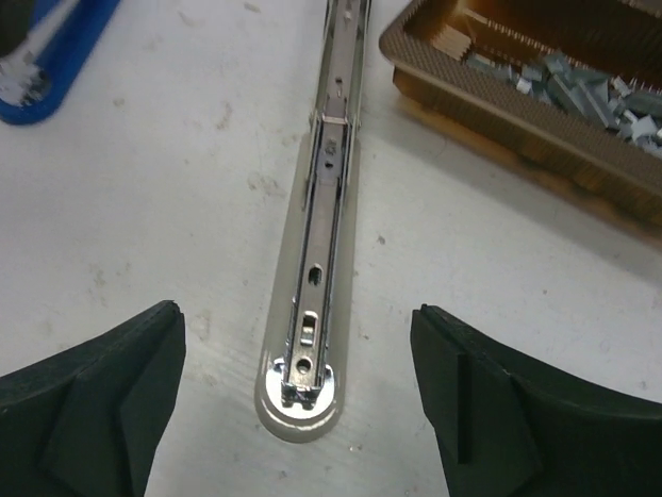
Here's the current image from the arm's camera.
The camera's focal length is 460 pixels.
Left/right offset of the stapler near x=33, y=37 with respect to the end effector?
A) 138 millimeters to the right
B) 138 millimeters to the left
B) 138 millimeters to the left
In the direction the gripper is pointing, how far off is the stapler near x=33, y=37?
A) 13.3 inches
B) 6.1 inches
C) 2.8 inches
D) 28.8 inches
B) 6.1 inches
